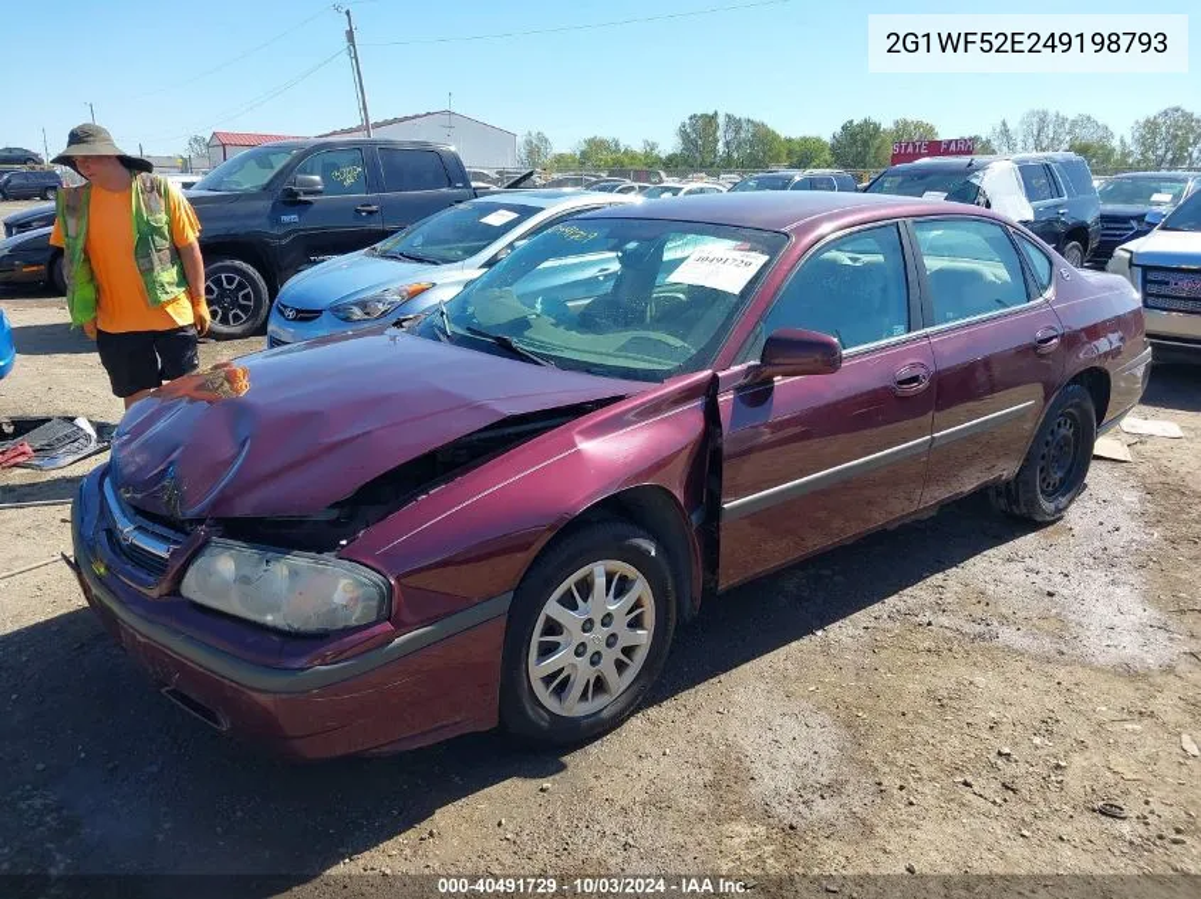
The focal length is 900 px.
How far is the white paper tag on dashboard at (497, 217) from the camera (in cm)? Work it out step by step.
Endpoints: (480, 222), (518, 215)
True size ≈ 31.2 cm
Size in pixels = √((518 − 480)² + (222 − 215)²) = 39 px
Distance = focal length × true size / size in pixels = 900 × 31.2 / 39 = 720.0 cm
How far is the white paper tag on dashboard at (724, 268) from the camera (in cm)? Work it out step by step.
Endpoints: (668, 280), (768, 258)
True size ≈ 38.4 cm
Size in pixels = √((768 − 668)² + (280 − 258)²) = 102 px
Distance = focal length × true size / size in pixels = 900 × 38.4 / 102 = 338.8 cm
